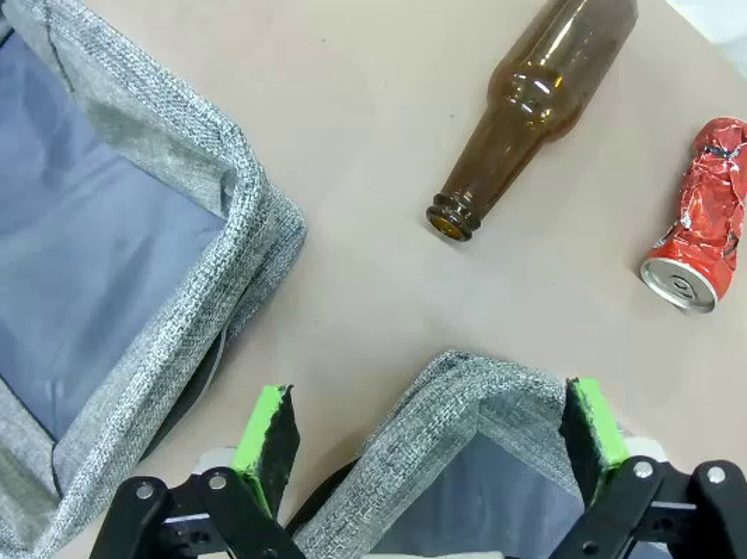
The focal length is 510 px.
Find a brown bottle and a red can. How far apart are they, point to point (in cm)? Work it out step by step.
Brown bottle: at (531, 97), depth ≈ 25.3 cm
Red can: at (704, 212), depth ≈ 27.4 cm
Gap across the image ≈ 12.7 cm
Depth gap = 27.4 − 25.3 = 2.1 cm
Straight-line distance = √(gap across the image² + depth gap²) = √(12.7² + 2.1²) = 12.9 cm
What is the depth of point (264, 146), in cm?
27.1
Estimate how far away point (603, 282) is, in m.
0.290
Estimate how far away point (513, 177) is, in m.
0.263
